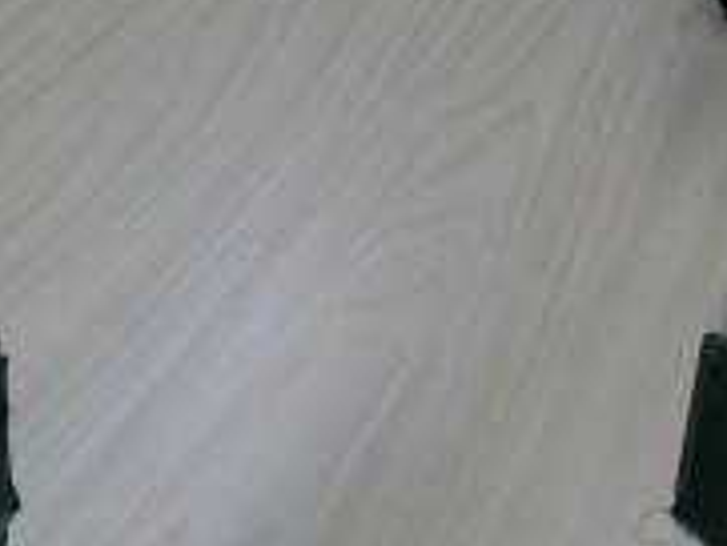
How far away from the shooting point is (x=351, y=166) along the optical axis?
32.2 centimetres

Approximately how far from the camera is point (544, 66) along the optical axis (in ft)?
1.204

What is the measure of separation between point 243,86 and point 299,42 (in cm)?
3.5

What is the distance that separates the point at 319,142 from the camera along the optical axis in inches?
12.89

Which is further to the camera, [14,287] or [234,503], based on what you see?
[14,287]

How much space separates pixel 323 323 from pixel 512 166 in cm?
10.1

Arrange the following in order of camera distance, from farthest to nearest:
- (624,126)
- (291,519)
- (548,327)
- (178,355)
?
(624,126) > (548,327) > (178,355) > (291,519)

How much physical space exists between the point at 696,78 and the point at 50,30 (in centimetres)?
26.3

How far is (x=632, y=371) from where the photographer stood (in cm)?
28.0

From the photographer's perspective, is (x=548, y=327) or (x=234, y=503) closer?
(x=234, y=503)

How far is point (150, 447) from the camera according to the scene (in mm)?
245

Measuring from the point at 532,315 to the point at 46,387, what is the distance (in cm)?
15.5

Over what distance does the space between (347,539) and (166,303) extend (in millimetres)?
96

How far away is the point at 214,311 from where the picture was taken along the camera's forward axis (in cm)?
27.7

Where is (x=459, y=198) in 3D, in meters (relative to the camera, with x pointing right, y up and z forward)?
(0.033, 0.026, 0.317)

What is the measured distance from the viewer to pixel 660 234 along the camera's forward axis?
31.6 cm

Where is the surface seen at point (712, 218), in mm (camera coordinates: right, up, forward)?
(122, 19, 324)

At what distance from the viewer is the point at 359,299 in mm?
286

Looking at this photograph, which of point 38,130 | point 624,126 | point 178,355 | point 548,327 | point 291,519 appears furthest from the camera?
point 624,126

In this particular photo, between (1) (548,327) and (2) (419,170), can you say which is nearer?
(1) (548,327)

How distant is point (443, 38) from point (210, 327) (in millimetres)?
171

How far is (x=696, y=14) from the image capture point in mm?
397

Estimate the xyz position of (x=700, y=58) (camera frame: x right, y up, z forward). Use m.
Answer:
(0.137, 0.087, 0.379)
